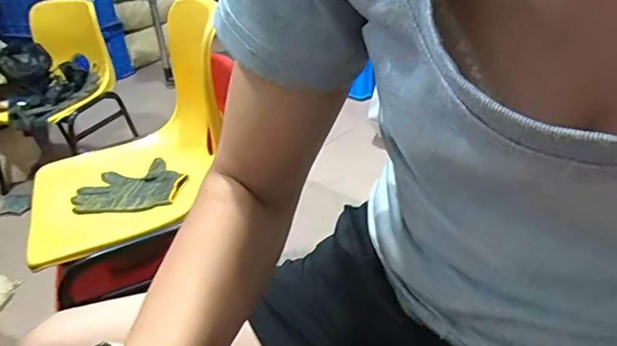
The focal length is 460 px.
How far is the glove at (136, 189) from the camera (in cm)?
84.1
